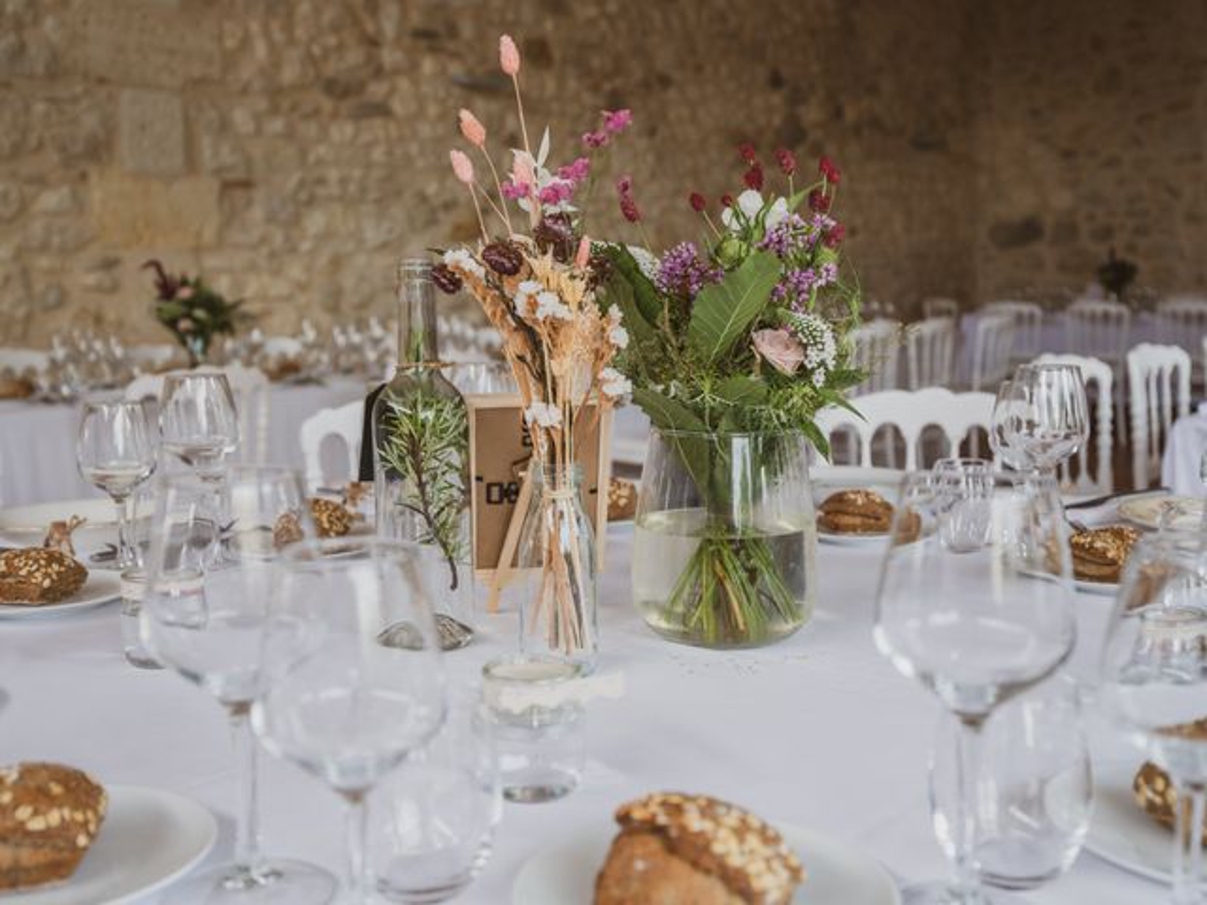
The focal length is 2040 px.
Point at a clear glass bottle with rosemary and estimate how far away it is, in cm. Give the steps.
Position in the image: (423, 447)
Edge pixels: (404, 259), (442, 609)
Apparent size = sqrt((442 - 404)^2 + (609 - 259)^2) = 352 px
True size: about 27.1 cm
Distance = focal length * true size / apparent size = 2040 * 27.1 / 352 = 157.1 cm
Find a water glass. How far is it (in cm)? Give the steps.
Position in the image: (1021, 787)
Edge pixels: (1000, 887), (1049, 679)
Apparent size = sqrt((1049 - 1000)^2 + (887 - 679)^2) = 214 px
True size: about 12.1 cm
Distance = focal length * true size / apparent size = 2040 * 12.1 / 214 = 115.3 cm
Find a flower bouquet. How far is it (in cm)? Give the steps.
Position in the image: (545, 347)
Edge pixels: (506, 36), (574, 658)
Apparent size = sqrt((574 - 506)^2 + (658 - 36)^2) = 626 px
True size: about 44.8 cm
Distance = focal length * true size / apparent size = 2040 * 44.8 / 626 = 146.0 cm
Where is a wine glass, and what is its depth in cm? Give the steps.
Position in the image: (117, 460)
Edge pixels: (110, 402), (127, 568)
Apparent size = sqrt((127 - 110)^2 + (568 - 402)^2) = 167 px
True size: about 14.5 cm
Distance = focal length * true size / apparent size = 2040 * 14.5 / 167 = 177.1 cm
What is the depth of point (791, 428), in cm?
152.8
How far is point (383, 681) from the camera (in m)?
1.063
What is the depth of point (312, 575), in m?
1.060
